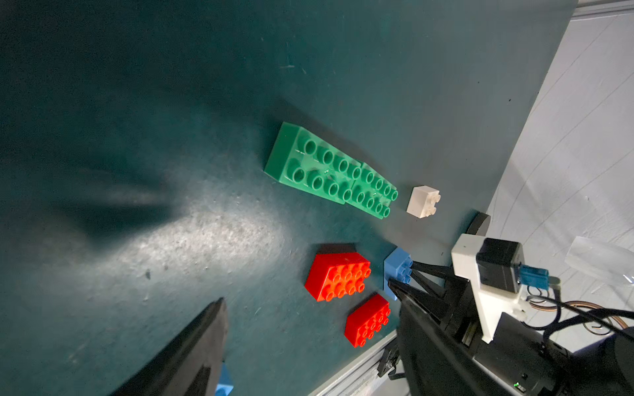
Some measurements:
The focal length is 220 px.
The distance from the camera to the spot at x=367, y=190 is 17.7 cm.
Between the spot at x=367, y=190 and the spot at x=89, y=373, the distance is 18.9 cm.
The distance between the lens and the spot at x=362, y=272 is 21.3 cm.
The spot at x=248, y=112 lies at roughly 11.8 cm from the camera.
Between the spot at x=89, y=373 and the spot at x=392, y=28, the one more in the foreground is the spot at x=89, y=373.
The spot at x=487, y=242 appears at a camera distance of 20.7 cm.
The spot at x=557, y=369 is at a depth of 21.5 cm.
